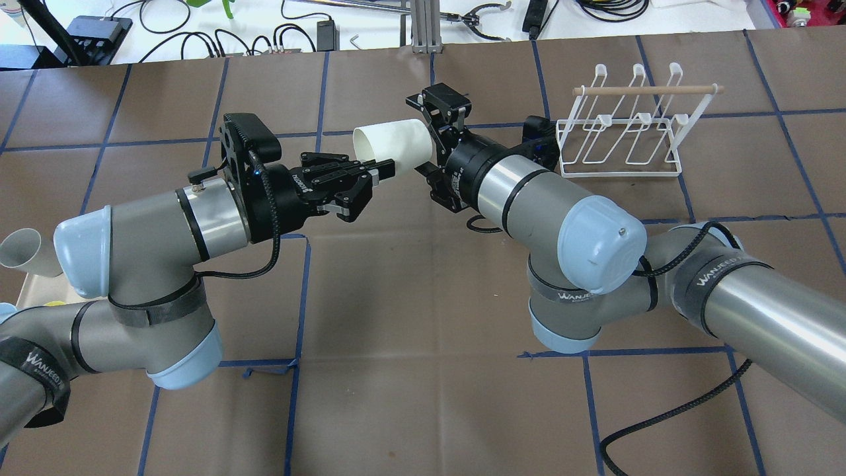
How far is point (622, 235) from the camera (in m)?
0.37
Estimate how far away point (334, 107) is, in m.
1.02
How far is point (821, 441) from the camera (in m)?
0.70
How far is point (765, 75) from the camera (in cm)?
99.4
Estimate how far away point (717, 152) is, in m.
0.92
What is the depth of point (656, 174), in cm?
90.3
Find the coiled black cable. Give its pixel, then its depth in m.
(608, 10), 1.208 m
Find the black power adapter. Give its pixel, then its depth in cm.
(326, 32), 121.6 cm
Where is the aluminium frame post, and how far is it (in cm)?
(425, 36), 102.7 cm
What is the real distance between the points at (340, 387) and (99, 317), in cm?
40.8
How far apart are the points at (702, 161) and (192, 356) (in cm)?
93.9
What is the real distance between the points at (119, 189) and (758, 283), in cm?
109.5
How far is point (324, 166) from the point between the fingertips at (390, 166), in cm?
8.2
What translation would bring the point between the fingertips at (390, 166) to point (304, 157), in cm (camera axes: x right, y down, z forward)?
-10.2, -0.9, -1.2
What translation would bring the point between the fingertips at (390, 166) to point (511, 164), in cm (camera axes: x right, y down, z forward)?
12.6, 1.5, -10.7
